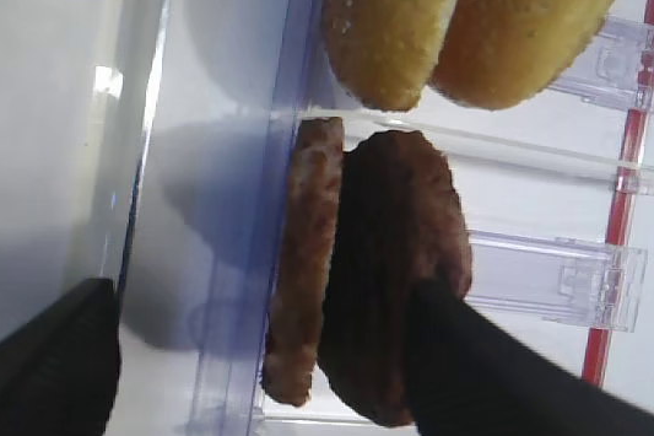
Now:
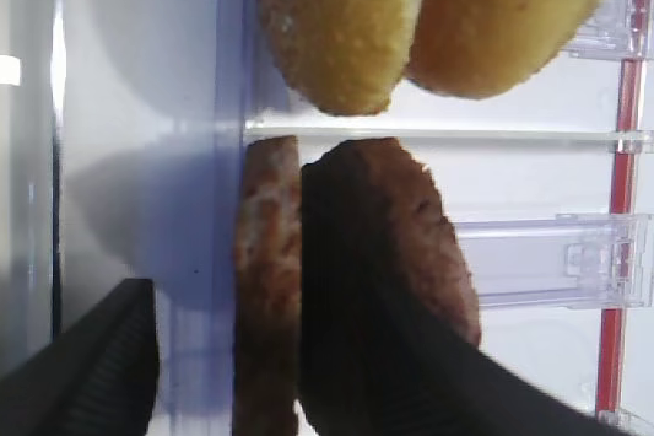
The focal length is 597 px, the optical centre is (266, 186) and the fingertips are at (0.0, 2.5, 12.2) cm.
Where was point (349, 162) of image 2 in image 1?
[381, 146]
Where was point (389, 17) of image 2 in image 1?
[425, 26]
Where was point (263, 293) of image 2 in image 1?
[308, 216]
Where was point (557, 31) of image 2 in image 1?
[558, 58]
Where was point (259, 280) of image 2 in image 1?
[306, 206]
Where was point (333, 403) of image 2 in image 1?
[344, 341]
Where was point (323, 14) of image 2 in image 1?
[375, 20]
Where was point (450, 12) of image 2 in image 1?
[474, 34]
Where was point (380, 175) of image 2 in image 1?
[406, 153]
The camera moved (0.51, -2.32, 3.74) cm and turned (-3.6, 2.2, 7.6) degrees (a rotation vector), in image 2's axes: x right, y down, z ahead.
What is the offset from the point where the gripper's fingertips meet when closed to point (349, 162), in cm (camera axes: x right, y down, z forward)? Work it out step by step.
Same point in image 1: (381, 146)
Lens distortion: small
Corrected for the turn = (381, 146) rotated by (3.6, -2.2, -7.6) degrees = (349, 95)
Shift in y = 95 - 162 = -67 px
Pixels from centre = 95 - 186 = -91 px
Depth = (focal length · move down - pixels from centre · move ahead) / shift = (597 · (-2.32) - (-91) · 3.74) / (-67) = (-1385.04 - (-340.34)) / (-67) = -1044.7 / (-67) = 15.6 cm
Right of the camera = (x - centre x) · depth / focal length = (349 - 266) · 15.6 / 597 = 2.2 cm
Down from the camera = (y - centre y) · depth / focal length = (162 - 186) · 15.6 / 597 = -0.6 cm
Offset = (right, down, depth) - fingertips = (2.2, -0.6, 15.6) - (0.0, 2.5, 12.2) = (2.2, -3.1, 3.4) cm
Between the fingers? no
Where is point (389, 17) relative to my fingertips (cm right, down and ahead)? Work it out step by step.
Same point in image 1: (425, 26)
Lens distortion: small
Corrected for the turn = (425, 26) rotated by (3.6, -2.2, -7.6) degrees = (378, -32)
Shift in y = -32 - 17 = -49 px
Pixels from centre = -32 - 186 = -218 px
Depth = (focal length · move down - pixels from centre · move ahead) / shift = (597 · (-2.32) - (-218) · 3.74) / (-49) = (-1385.04 - (-815.32)) / (-49) = -569.72 / (-49) = 11.6 cm
Right of the camera = (x - centre x) · depth / focal length = (389 - 266) · 11.6 / 597 = 2.4 cm
Down from the camera = (y - centre y) · depth / focal length = (17 - 186) · 11.6 / 597 = -3.3 cm
Offset = (right, down, depth) - fingertips = (2.4, -3.3, 11.6) - (0.0, 2.5, 12.2) = (2.4, -5.8, -0.6) cm
Between the fingers? no
